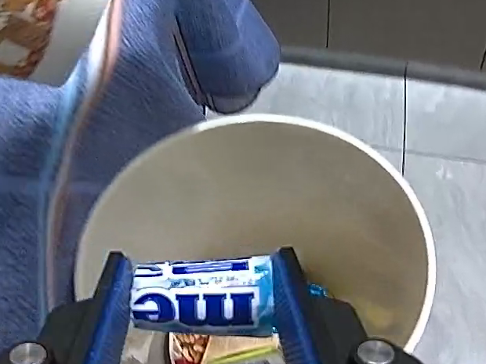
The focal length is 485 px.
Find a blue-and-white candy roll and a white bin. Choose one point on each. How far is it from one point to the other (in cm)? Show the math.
Blue-and-white candy roll: at (197, 301), depth ≈ 11.7 cm
White bin: at (390, 215), depth ≈ 27.7 cm
Difference across the image ≈ 11.5 cm
Depth difference = 27.7 - 11.7 = 16.0 cm
Total distance = √(difference across the image² + depth difference²) = √(11.5² + 16.0²) = 19.7 cm
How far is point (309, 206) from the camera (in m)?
0.351
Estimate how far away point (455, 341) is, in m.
0.611
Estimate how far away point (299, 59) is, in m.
1.035
